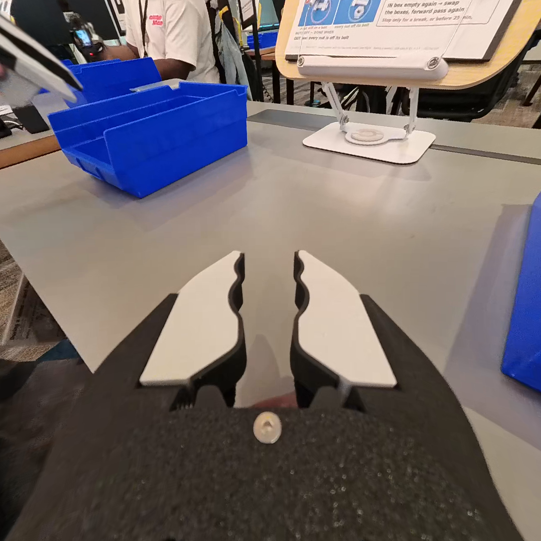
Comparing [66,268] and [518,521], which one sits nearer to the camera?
[518,521]

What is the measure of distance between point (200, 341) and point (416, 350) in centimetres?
6.8

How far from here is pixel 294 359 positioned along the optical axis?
75 millimetres

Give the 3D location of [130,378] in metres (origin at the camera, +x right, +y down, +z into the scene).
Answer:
(-0.038, 0.030, 0.062)

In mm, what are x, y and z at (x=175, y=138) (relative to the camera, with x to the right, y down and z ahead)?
(-153, -212, 364)

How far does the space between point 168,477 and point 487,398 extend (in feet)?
0.661

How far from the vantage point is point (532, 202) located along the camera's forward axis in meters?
0.289

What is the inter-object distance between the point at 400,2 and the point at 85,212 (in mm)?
526

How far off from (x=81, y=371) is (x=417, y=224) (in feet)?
1.386

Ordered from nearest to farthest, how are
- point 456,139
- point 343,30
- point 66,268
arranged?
point 66,268 → point 343,30 → point 456,139

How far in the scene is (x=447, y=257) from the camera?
23.7 centimetres

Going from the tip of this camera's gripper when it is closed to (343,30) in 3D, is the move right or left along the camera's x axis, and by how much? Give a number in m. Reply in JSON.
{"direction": "right", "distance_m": 0.107}

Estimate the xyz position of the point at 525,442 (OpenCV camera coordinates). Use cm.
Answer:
(15.1, 10.2, 13.4)

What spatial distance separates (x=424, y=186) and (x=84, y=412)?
423 mm

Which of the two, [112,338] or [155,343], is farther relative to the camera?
[112,338]

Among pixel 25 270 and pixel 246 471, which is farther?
pixel 25 270

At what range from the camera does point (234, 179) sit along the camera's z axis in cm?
39.7

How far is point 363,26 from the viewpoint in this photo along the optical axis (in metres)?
0.318

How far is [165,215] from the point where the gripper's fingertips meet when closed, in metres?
0.254

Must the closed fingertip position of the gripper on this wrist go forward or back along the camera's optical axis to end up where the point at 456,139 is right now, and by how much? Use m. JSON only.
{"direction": "forward", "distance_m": 0.299}

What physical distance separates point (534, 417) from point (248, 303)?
21.0 cm

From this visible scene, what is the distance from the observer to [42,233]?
1.065 ft

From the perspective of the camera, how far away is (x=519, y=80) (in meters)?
3.288

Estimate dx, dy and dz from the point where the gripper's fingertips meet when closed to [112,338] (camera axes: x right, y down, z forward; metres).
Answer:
(-0.141, 0.070, 0.059)

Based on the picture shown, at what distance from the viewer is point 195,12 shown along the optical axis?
3.147 feet

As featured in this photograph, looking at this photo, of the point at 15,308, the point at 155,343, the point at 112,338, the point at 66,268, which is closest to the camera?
the point at 155,343

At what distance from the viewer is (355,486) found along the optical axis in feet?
0.136
